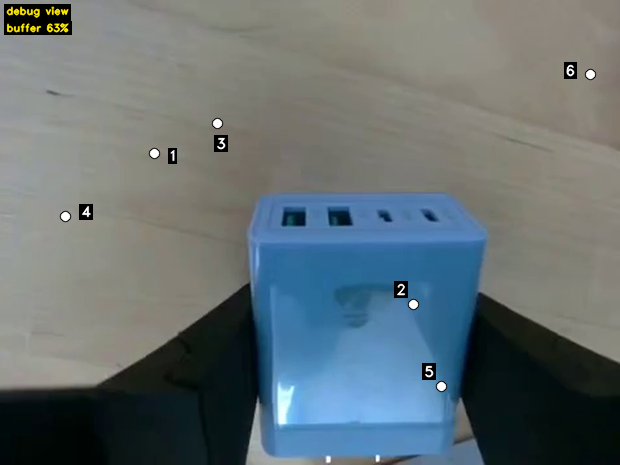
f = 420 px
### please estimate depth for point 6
roughly 3.3in

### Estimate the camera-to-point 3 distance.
roughly 3.4in

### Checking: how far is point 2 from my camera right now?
roughly 3.0in

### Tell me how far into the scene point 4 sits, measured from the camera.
roughly 3.6in

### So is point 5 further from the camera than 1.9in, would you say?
yes

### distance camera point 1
roughly 3.5in

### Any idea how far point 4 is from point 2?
roughly 3.0in

